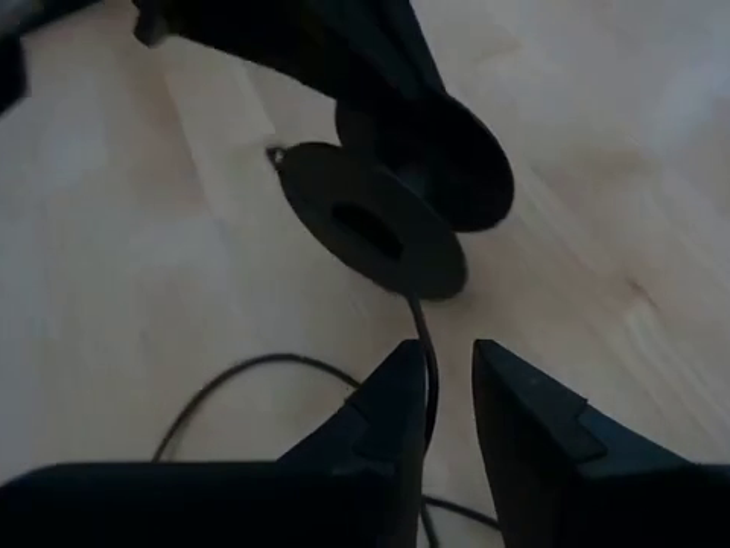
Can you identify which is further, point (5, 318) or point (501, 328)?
point (5, 318)

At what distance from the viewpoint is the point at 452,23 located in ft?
0.875

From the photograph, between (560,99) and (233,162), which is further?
(233,162)

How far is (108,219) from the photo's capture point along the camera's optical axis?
24.9 centimetres

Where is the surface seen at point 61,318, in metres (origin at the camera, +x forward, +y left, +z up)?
(0.222, 0.131, -0.020)

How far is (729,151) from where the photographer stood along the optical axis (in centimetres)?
18.2

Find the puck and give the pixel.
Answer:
(368, 216)

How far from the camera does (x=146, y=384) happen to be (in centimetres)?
19.4

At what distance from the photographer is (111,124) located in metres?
0.292

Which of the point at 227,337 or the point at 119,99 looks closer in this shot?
the point at 227,337

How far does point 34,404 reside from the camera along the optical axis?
202 millimetres

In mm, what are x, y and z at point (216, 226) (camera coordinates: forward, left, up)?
(229, 67, 22)

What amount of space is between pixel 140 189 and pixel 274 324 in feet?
0.383

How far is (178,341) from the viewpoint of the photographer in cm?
20.0

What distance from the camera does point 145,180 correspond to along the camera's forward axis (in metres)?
0.258

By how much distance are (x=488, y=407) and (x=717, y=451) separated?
9.4 cm

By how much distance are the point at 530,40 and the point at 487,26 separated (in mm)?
26

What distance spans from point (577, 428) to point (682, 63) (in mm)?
220
